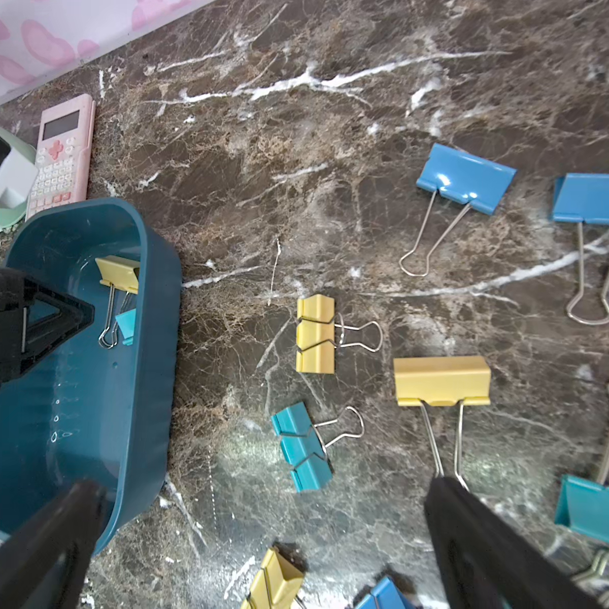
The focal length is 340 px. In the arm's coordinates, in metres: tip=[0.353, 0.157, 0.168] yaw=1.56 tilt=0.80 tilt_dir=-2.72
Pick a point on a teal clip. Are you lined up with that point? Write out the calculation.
Teal clip: pixel (304, 447)
Where the gripper would land if lowered vertically: (348, 441)
Offset right in the picture ≈ -0.026 m
Offset up in the picture ≈ -0.003 m
Picture right, in the arm's axes = (cos(yaw), sin(yaw)) = (cos(1.56), sin(1.56)) = (0.011, 1.000)
Picture up, in the arm's axes = (-sin(yaw), cos(yaw)) = (-1.000, 0.011)
Move = offset right × picture right + offset up × picture up = -0.026 × (0.011, 1.000) + (-0.003) × (-1.000, 0.011) = (0.003, -0.026) m
New position = tip + move = (0.353, 0.157) + (0.003, -0.026) = (0.356, 0.131) m
Length of the move = √(0.003² + (-0.026)²) = 0.026 m
Lined up (within 0.02 m)? 0.026 ≥ 0.02, so no
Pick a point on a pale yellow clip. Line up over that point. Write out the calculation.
Pale yellow clip: pixel (117, 269)
Where the gripper would land if lowered vertically: (348, 441)
Offset right in the picture ≈ -0.199 m
Offset up in the picture ≈ 0.132 m
Picture right, in the arm's axes = (cos(yaw), sin(yaw)) = (cos(1.56), sin(1.56)) = (0.011, 1.000)
Picture up, in the arm's axes = (-sin(yaw), cos(yaw)) = (-1.000, 0.011)
Move = offset right × picture right + offset up × picture up = -0.199 × (0.011, 1.000) + 0.132 × (-1.000, 0.011) = (-0.134, -0.198) m
New position = tip + move = (0.353, 0.157) + (-0.134, -0.198) = (0.219, -0.041) m
Length of the move = √((-0.134)² + (-0.198)²) = 0.239 m
Already lined up (within 0.02 m)? 0.239 ≥ 0.02, so no
